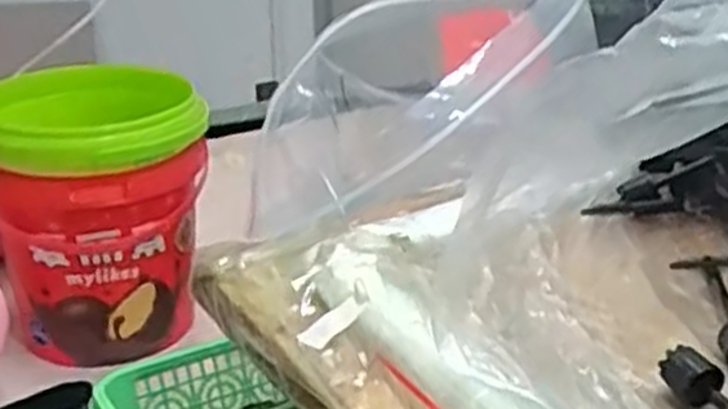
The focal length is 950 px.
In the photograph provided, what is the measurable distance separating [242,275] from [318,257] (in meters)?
0.037

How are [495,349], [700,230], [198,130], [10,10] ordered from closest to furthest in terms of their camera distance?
[495,349] < [700,230] < [198,130] < [10,10]

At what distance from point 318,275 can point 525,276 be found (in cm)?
8.0

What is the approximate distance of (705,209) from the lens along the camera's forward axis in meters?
0.429

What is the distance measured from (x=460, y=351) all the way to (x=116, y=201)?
30.4 centimetres

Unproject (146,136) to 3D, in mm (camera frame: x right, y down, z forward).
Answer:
(-119, -38, 523)

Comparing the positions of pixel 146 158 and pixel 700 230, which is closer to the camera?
pixel 700 230

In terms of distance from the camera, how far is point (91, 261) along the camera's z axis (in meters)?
0.543

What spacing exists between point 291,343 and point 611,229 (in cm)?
15.1

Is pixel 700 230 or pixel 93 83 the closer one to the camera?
pixel 700 230

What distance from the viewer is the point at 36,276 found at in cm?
55.3

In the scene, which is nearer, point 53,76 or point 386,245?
point 386,245

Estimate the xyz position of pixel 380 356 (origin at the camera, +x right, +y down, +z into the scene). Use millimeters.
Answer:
(5, 52, 322)

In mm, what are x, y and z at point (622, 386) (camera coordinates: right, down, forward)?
(84, 59, 304)

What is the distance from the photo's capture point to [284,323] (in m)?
0.350

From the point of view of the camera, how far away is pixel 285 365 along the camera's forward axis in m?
0.339

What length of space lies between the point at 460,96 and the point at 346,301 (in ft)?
0.628

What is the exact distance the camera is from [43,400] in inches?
20.13

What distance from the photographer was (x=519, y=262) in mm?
343

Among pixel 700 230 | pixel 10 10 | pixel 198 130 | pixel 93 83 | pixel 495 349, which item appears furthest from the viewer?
pixel 10 10

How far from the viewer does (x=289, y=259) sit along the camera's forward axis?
39.0cm

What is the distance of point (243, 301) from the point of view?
0.379m

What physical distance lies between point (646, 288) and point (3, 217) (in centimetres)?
35.7
